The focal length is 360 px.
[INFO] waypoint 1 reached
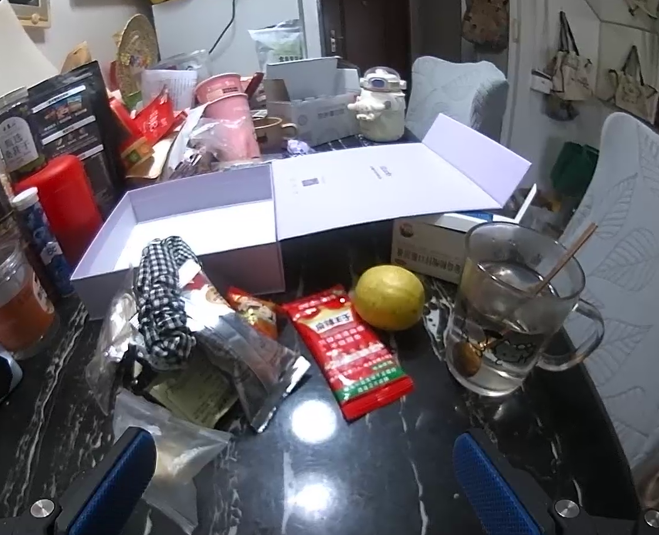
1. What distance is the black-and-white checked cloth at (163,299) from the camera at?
About 20.5 cm
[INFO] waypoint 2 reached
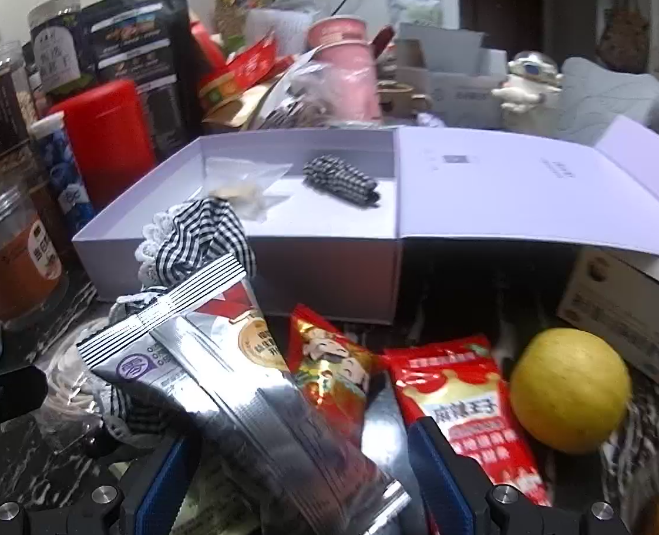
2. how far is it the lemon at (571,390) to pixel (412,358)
About 8.7 cm
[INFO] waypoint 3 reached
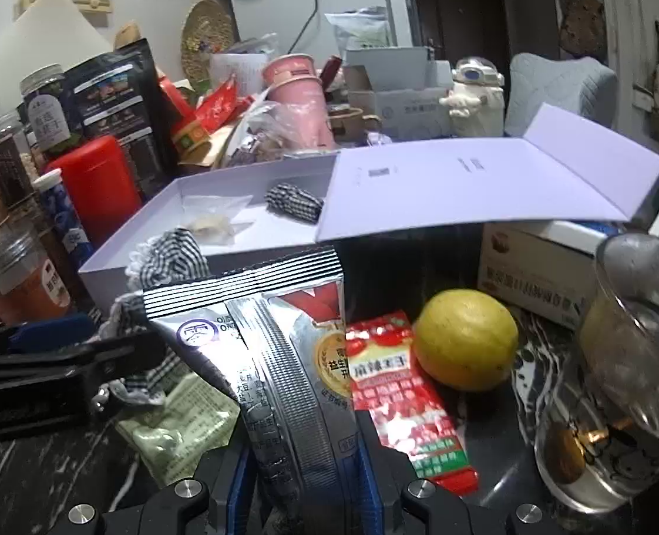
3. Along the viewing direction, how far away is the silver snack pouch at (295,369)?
About 9.4 cm
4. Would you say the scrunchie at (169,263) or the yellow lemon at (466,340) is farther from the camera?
The scrunchie
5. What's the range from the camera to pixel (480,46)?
About 297.7 cm
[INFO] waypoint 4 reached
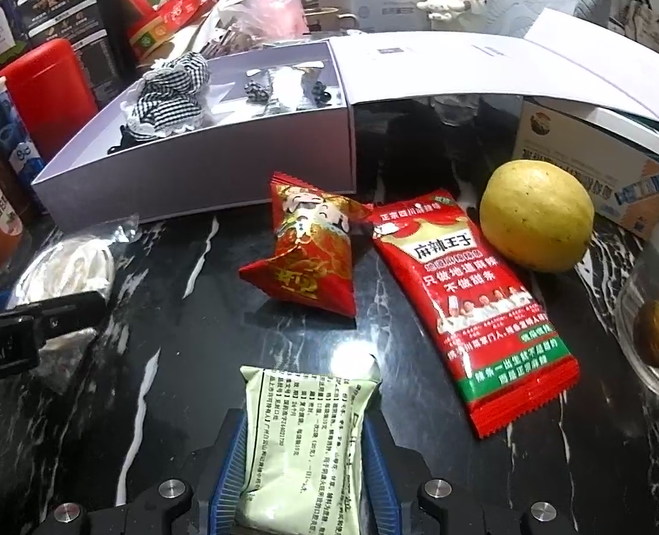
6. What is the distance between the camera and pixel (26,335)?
About 9.3 cm
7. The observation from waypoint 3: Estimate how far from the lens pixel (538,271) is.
About 22.0 cm
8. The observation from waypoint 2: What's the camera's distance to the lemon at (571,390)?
About 11.4 cm
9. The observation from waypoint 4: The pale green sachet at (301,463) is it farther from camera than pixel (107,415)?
No
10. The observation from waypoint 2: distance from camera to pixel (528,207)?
About 18.5 cm
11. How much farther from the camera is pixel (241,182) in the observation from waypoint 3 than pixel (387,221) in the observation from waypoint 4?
25.0 cm
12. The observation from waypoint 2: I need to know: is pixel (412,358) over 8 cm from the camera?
Yes
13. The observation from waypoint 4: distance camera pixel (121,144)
About 23.8 cm
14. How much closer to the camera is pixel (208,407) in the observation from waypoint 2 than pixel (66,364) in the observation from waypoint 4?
6.0 cm
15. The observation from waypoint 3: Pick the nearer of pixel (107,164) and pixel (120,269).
Pixel (120,269)
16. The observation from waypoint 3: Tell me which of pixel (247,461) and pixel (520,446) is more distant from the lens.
Pixel (520,446)
